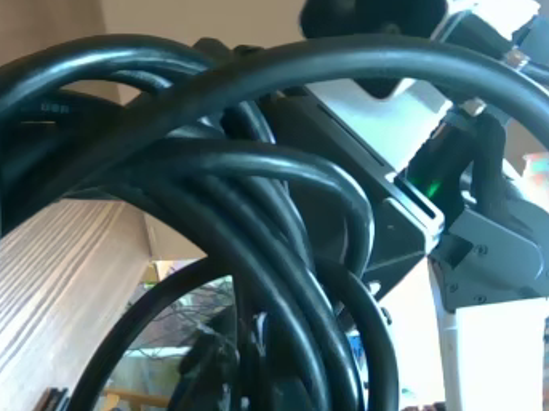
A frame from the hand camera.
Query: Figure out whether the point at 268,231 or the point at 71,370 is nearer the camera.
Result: the point at 268,231
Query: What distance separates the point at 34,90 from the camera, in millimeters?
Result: 78mm
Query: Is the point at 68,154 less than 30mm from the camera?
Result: no
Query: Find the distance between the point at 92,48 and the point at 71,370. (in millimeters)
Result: 650mm
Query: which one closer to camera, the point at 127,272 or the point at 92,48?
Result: the point at 92,48
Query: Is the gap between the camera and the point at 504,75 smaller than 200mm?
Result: yes
